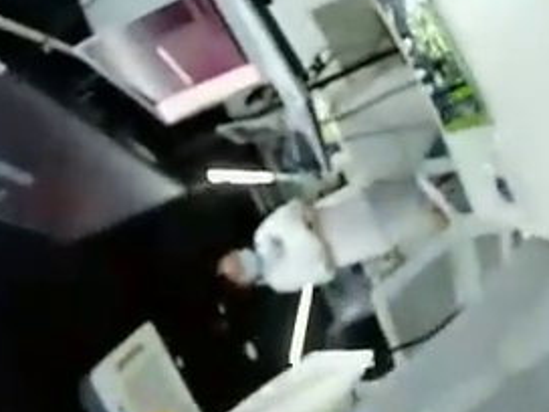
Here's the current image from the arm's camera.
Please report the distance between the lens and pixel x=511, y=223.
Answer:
12.2 inches
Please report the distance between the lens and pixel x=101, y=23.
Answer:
22.4 inches
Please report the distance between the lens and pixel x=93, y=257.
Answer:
114.5 inches
